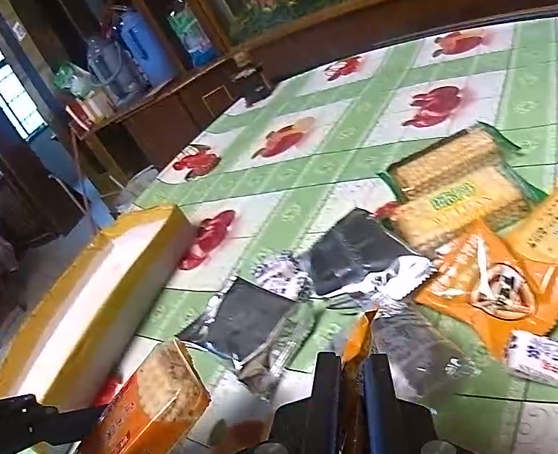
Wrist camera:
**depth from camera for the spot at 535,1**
In this image, the depth of the spot at 535,1 is roughly 972 millimetres.

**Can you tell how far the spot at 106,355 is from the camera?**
Measured from the camera, the spot at 106,355 is 376 millimetres away.

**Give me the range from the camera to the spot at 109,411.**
The estimated depth of the spot at 109,411 from the camera is 221 millimetres.

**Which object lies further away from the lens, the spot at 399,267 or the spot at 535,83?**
Measured from the camera, the farther of the spot at 399,267 and the spot at 535,83 is the spot at 535,83.

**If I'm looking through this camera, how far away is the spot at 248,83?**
Measured from the camera, the spot at 248,83 is 768 millimetres away.

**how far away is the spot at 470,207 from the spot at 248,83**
Going straight from the spot at 248,83 to the spot at 470,207 covers 580 millimetres.

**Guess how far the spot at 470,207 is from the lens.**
In camera coordinates, the spot at 470,207 has a depth of 273 millimetres.

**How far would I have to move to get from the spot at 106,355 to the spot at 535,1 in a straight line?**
The vector from the spot at 106,355 to the spot at 535,1 has a length of 1277 millimetres.

